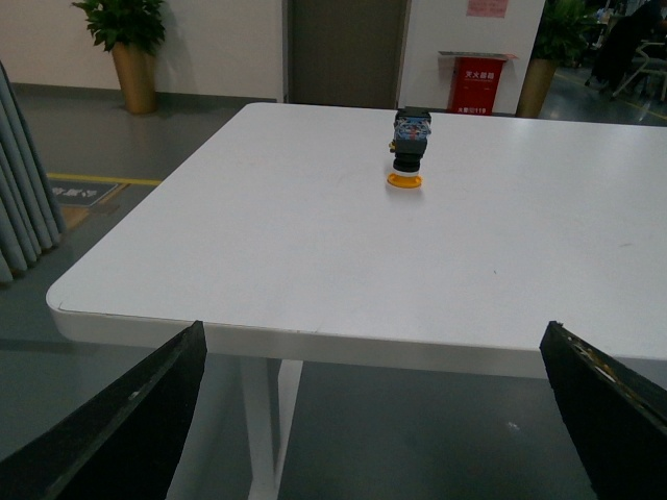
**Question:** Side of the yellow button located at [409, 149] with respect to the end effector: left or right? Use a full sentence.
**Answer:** From the hand's current position, the yellow button located at [409, 149] is to the right.

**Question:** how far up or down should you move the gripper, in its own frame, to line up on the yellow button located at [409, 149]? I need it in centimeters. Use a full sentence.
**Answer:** The up/down offset of the yellow button located at [409, 149] from the tool axis, in the end effector's frame, is 5.5 centimeters down.

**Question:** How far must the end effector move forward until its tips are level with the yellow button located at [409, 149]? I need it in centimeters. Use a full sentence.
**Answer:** The approach-axis offset between the TCP and the yellow button located at [409, 149] is 36.8 centimeters.

